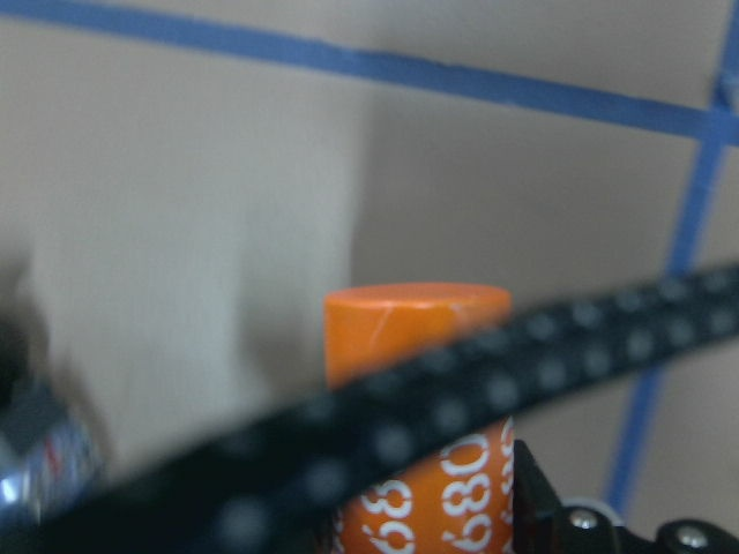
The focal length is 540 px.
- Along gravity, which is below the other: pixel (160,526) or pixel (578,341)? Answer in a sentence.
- It's pixel (578,341).
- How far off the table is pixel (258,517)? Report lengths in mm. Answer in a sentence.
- Its height is 77 mm.
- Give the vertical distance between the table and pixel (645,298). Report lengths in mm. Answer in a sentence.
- Its height is 15 mm.
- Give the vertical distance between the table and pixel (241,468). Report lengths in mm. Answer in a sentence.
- Its height is 71 mm.
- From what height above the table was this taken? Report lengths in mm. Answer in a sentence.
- The camera is at 178 mm.
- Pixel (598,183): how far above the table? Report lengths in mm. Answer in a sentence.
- It's 0 mm up.
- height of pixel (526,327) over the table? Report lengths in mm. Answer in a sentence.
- It's 41 mm up.
